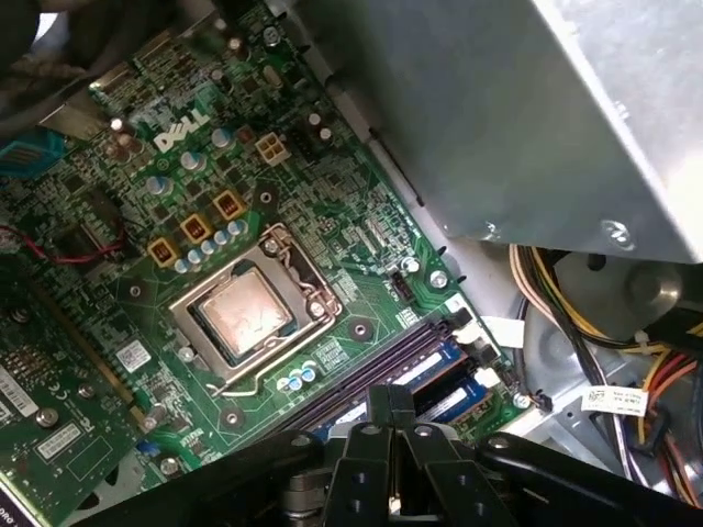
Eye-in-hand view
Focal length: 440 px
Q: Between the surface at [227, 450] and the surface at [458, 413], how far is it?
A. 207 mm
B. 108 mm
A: B. 108 mm
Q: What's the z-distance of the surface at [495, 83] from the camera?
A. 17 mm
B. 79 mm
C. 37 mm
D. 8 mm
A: B. 79 mm
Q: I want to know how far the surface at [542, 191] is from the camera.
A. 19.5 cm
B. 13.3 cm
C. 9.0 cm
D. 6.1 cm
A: C. 9.0 cm
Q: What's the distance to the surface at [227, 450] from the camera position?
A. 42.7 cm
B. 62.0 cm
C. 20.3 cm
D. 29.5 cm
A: C. 20.3 cm
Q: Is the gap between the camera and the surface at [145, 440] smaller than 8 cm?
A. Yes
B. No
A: B. No
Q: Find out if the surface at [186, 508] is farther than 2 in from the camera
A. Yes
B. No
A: A. Yes
